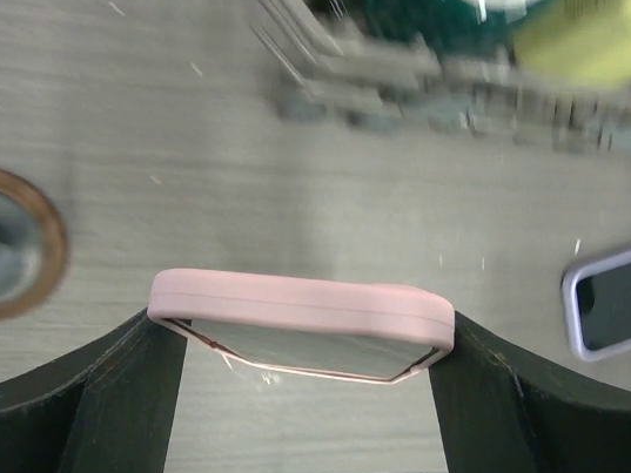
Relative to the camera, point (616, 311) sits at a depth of 14 inches.
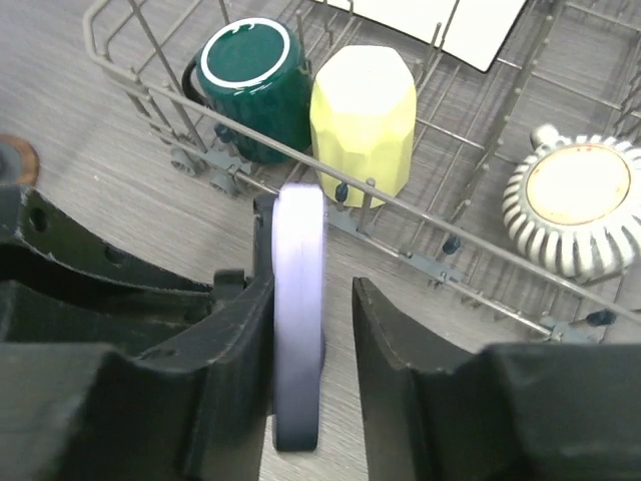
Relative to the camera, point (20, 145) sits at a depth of 16 inches.
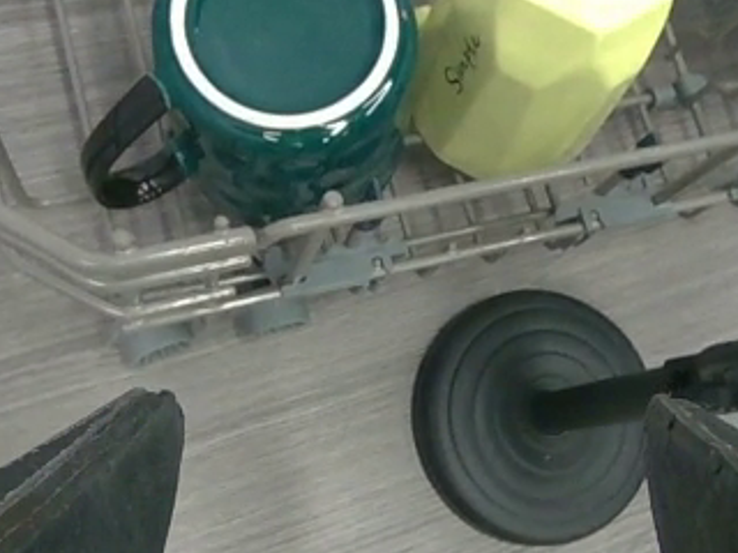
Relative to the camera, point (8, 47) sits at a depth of 15 inches.
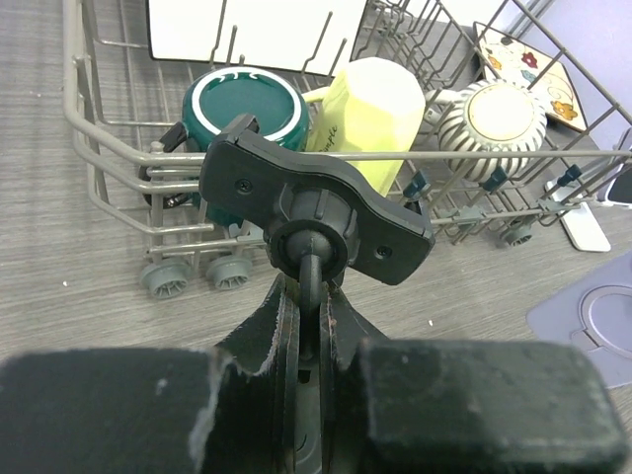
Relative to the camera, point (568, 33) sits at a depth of 29 inches.
